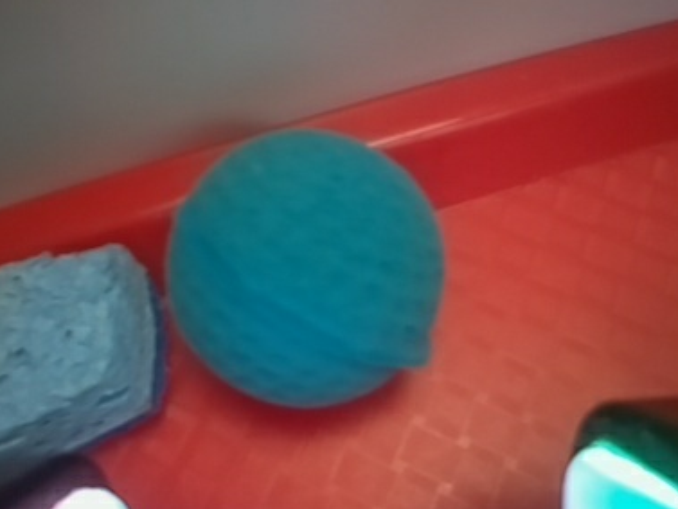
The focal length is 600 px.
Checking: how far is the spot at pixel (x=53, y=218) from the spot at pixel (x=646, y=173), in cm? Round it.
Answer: 11
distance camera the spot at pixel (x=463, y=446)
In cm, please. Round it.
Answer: 10
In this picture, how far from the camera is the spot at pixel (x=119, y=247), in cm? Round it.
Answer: 10
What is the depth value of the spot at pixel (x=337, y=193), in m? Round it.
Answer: 0.08
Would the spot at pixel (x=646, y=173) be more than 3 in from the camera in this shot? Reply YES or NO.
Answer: YES
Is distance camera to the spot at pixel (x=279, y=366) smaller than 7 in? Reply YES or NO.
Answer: YES
